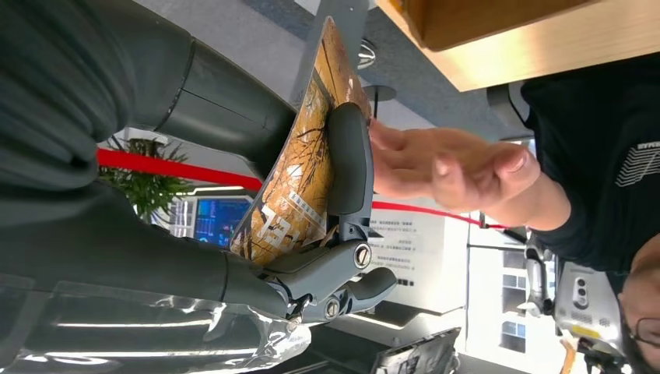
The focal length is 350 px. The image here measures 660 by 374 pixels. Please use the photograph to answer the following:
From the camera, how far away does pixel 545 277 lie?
1821 mm

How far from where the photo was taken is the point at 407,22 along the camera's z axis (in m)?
0.23
